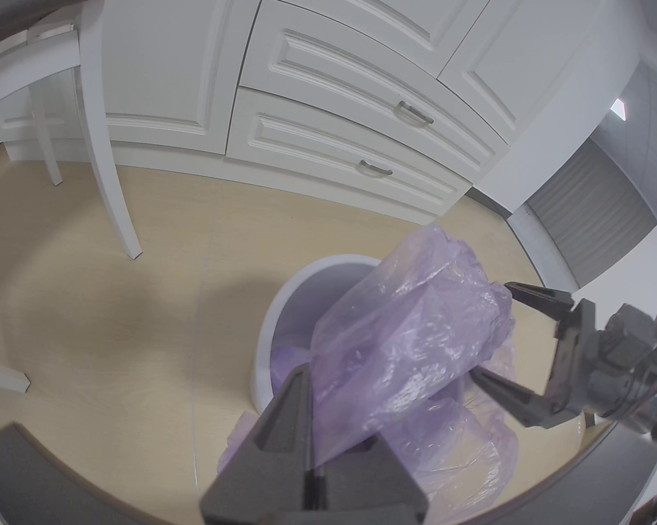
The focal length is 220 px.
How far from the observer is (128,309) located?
286mm

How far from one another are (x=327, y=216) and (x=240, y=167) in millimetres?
284

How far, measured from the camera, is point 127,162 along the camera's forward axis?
40.8cm

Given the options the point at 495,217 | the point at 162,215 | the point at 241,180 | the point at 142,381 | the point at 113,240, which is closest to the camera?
the point at 142,381

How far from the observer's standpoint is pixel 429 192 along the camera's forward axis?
2.294 feet

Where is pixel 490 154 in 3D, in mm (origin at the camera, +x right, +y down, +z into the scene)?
(530, -344, 567)

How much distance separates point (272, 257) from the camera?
1.585 feet

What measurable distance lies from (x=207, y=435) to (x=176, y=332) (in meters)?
0.176

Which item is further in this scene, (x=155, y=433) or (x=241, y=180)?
(x=241, y=180)

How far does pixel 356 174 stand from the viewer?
600 millimetres

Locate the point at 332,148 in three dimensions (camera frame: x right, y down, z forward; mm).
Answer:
(13, -291, 516)

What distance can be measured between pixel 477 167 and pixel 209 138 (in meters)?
0.799

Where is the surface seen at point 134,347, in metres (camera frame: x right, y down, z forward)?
(-0.314, 0.143, 0.262)

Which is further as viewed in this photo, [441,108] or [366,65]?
[441,108]

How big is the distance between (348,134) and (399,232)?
0.403 m

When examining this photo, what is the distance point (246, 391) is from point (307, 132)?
0.554 meters

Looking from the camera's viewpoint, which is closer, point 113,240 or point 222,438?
point 222,438

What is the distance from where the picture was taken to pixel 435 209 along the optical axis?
780 millimetres

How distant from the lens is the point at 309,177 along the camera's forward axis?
1.946 ft

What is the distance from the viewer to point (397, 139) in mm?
511

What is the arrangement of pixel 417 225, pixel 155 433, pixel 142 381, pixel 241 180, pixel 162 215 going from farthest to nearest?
pixel 417 225, pixel 241 180, pixel 162 215, pixel 142 381, pixel 155 433

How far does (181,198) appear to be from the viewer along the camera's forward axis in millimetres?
455

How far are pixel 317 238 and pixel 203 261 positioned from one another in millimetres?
290
